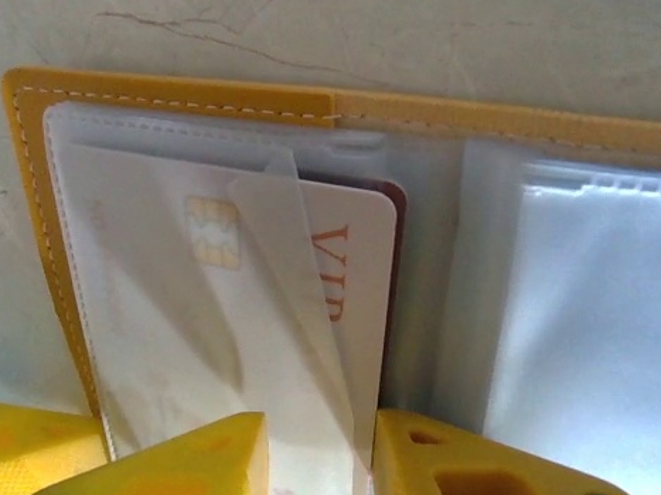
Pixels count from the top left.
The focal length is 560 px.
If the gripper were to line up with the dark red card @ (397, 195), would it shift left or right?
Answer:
Right.
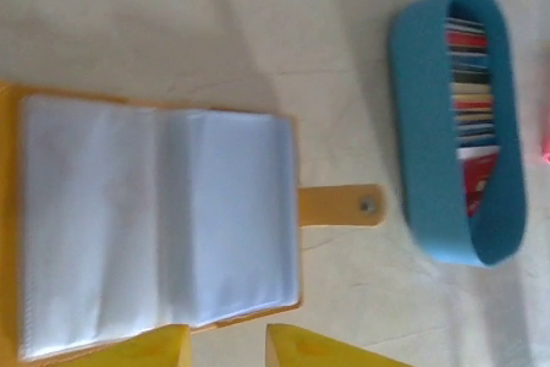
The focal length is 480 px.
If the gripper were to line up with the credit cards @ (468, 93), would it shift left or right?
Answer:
Right.
